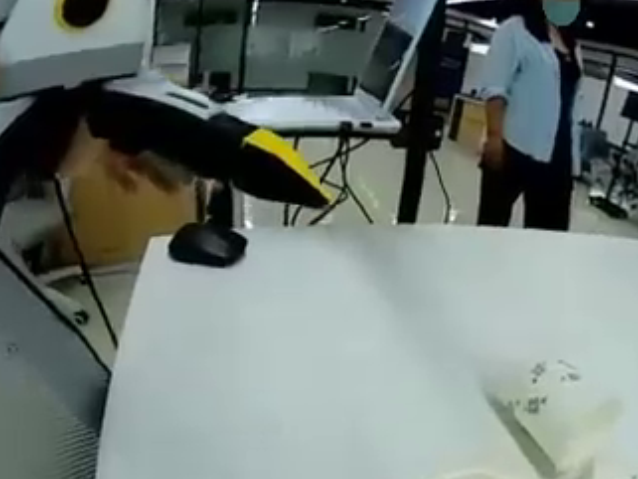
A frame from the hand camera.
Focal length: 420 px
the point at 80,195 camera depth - 1.672 meters.
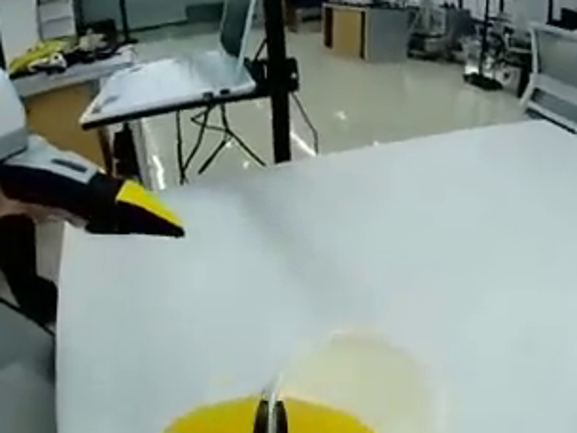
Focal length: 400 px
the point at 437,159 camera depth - 0.710 meters.
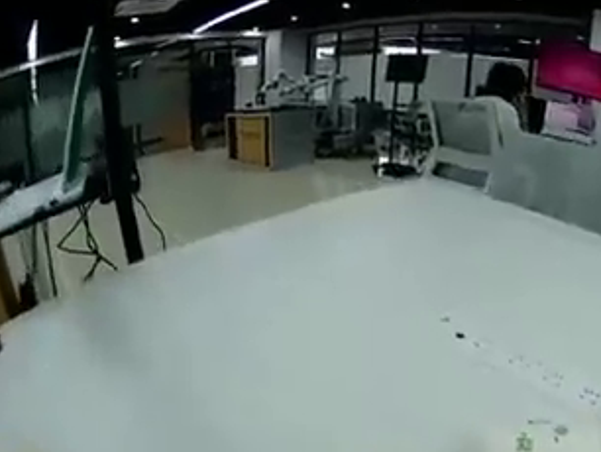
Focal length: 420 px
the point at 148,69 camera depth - 6.032 meters.
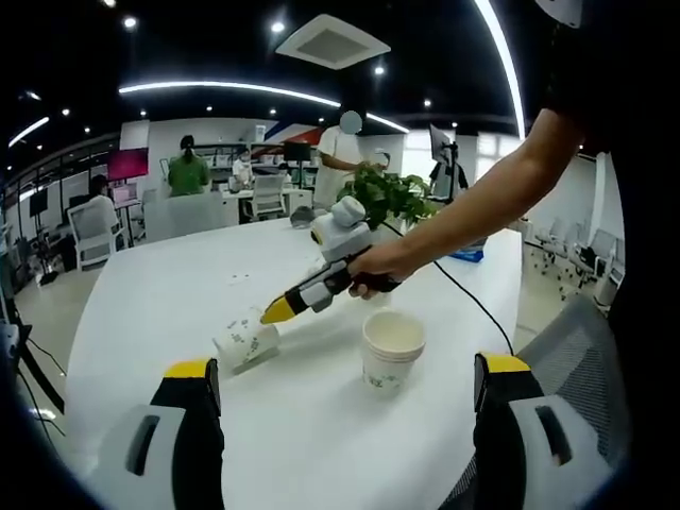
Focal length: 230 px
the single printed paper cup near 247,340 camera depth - 0.267 meters.
